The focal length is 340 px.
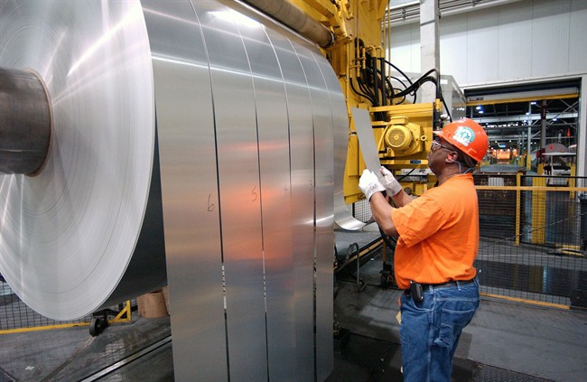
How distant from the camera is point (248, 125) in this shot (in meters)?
1.35

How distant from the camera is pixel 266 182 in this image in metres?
1.47

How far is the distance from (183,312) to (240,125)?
0.69 metres

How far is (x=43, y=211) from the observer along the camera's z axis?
48.7 inches

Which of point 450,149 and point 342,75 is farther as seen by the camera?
point 342,75

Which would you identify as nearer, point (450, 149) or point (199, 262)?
point (199, 262)

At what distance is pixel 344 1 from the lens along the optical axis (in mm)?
2902

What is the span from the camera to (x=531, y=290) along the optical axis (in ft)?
16.5

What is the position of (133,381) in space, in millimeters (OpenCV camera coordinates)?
(-1439, 1711, 3043)

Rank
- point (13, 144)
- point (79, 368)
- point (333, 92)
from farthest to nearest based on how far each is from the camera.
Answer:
1. point (79, 368)
2. point (333, 92)
3. point (13, 144)

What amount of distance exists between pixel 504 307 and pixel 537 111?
18117 millimetres

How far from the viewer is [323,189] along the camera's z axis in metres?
2.03

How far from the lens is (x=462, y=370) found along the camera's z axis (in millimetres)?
3057

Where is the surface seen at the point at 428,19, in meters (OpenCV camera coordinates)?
(1.97, -2.51, 4.96)

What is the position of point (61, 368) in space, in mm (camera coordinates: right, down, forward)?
(-2210, 1689, 3234)

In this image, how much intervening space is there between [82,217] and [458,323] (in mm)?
1977

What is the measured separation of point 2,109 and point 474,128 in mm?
2202

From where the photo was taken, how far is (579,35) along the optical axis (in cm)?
945

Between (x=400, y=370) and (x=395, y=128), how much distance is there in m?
2.41

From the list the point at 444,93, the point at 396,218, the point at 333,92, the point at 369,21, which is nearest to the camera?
the point at 396,218

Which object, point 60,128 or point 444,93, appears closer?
point 60,128

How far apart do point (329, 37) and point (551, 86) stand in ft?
38.5

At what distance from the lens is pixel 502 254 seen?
21.9 feet
